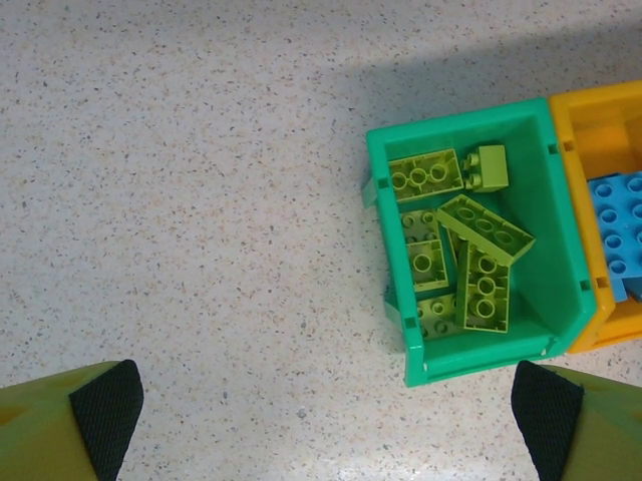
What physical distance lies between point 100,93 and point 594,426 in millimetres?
390

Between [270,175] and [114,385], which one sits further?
[270,175]

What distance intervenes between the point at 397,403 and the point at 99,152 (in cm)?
32.5

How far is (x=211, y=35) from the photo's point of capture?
336 mm

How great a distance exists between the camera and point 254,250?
324 mm

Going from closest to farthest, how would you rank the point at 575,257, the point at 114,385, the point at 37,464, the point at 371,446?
the point at 37,464 → the point at 114,385 → the point at 575,257 → the point at 371,446

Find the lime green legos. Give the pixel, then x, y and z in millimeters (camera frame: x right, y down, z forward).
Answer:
(471, 272), at (114, 24, 293)

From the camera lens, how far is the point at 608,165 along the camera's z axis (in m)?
0.32

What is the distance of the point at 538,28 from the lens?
33.5 centimetres

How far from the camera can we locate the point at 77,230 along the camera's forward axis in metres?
0.33

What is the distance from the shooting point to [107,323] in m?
0.32

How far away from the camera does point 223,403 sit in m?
0.32

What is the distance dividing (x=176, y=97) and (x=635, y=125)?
0.38 metres

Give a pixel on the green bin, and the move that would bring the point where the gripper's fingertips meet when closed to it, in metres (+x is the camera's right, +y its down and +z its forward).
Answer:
[562,272], offset (0.156, -0.013, 0.160)

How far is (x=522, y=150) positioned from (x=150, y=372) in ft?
1.09

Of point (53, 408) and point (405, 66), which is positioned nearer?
point (53, 408)

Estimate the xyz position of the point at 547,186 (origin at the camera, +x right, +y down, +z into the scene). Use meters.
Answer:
(0.147, -0.035, 0.252)

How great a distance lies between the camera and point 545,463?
0.266ft

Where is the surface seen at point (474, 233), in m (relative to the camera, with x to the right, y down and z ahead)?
(0.108, -0.004, 0.273)
